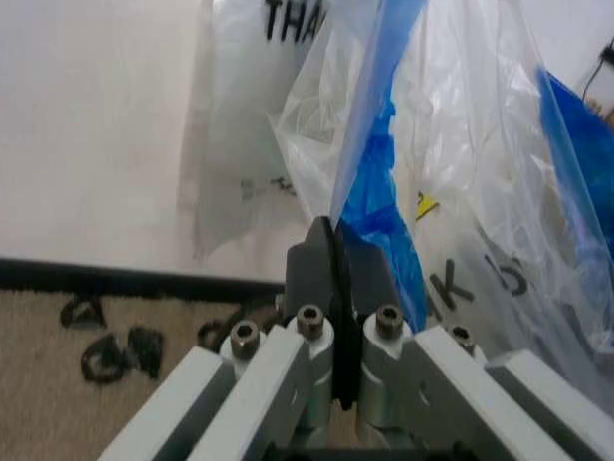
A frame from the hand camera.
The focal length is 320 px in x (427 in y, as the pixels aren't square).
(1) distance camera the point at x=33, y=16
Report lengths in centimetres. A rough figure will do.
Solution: About 32 cm.
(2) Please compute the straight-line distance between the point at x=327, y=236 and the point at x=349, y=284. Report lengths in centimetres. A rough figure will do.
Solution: About 3 cm.
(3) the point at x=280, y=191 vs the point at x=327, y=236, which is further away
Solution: The point at x=280, y=191.
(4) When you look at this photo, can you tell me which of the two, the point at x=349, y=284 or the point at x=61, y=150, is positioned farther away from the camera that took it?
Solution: The point at x=61, y=150.
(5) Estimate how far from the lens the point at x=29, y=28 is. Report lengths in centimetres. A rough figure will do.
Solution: About 33 cm.
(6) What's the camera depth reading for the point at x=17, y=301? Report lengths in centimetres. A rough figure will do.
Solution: About 49 cm.
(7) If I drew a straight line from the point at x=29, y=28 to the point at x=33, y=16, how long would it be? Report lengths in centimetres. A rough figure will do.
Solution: About 1 cm.
